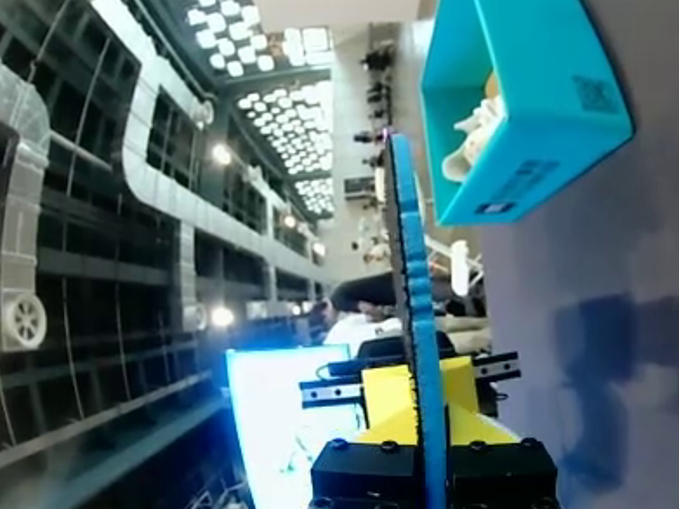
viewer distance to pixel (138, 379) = 5.14 m
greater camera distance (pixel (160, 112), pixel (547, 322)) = Pixel (160, 112)
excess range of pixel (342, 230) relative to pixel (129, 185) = 2.77 m
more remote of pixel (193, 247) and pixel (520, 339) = Pixel (193, 247)
